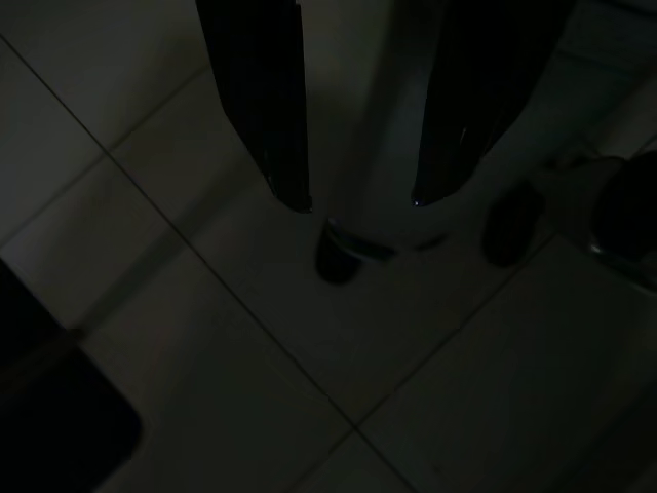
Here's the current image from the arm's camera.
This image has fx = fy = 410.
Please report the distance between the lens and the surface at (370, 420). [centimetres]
66.4 cm
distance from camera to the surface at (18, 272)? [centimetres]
67.6 cm
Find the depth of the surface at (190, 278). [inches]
26.3 in
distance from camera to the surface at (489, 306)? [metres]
0.667 m
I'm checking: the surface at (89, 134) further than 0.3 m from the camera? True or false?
True
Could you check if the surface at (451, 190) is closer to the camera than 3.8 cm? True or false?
False
